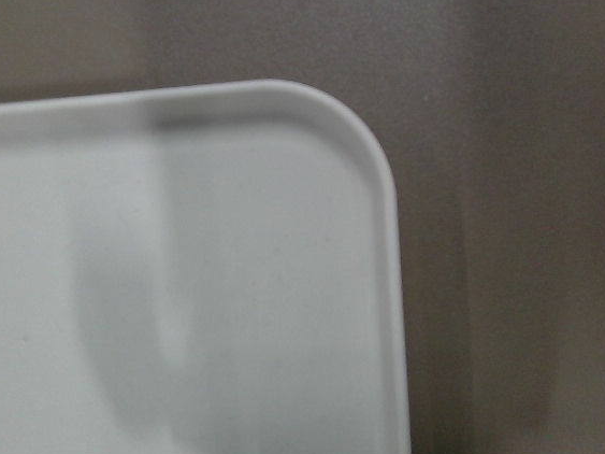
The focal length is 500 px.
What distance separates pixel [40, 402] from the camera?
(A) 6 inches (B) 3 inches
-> (A)
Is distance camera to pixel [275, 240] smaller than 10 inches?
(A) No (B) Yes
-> (B)
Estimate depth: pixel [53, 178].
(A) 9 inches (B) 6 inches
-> (B)
